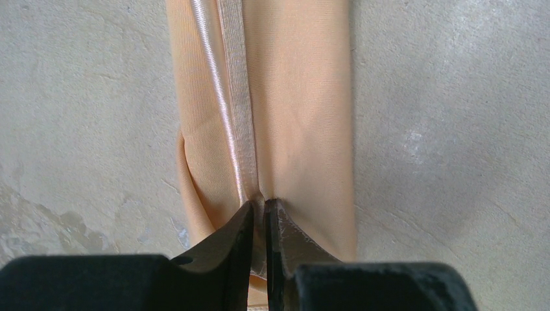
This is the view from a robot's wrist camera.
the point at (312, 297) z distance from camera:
0.032 m
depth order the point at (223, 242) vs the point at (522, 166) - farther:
The point at (522, 166)
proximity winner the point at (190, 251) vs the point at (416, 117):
The point at (190, 251)
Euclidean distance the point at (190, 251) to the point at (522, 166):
0.147 m
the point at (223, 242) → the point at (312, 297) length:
0.062 m
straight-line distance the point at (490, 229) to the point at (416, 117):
0.073 m
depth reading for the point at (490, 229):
0.141 m
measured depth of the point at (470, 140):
0.126 m
